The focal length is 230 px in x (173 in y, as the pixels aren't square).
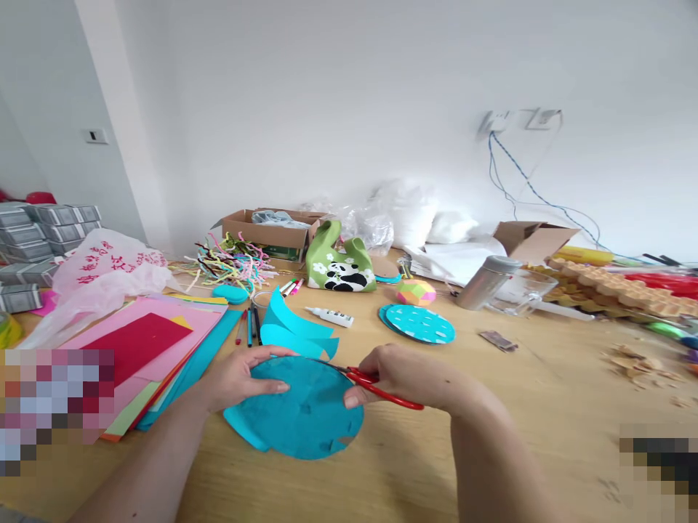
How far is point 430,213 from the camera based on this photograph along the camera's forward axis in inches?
43.43

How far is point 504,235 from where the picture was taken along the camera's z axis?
1.186 metres

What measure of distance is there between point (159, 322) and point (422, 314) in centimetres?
64.0

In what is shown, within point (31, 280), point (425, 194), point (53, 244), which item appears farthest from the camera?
point (425, 194)

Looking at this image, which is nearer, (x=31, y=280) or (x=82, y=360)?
(x=82, y=360)

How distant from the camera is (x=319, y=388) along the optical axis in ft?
0.923

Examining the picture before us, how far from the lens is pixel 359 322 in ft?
1.940

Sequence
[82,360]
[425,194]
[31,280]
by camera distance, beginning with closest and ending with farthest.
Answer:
[82,360], [31,280], [425,194]

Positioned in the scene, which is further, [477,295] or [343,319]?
[477,295]

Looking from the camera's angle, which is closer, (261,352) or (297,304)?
(261,352)

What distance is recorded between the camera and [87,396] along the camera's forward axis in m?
0.269

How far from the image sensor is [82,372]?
0.261 m

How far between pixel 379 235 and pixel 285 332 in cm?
72.6

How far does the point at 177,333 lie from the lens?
0.403 meters

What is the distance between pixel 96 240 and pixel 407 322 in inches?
34.72

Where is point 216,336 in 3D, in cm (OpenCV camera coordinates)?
(-26.9, 21.0, 41.6)

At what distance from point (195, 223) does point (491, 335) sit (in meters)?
1.586

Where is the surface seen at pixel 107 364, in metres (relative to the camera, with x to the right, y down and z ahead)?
(-0.417, 0.246, 0.297)

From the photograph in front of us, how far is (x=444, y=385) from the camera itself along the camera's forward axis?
248 millimetres

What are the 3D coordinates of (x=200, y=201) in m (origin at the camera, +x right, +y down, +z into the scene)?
(-0.910, -0.503, 1.215)

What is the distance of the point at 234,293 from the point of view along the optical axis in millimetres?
538

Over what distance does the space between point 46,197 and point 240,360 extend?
76.68 inches

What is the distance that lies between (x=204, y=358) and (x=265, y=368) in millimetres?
177
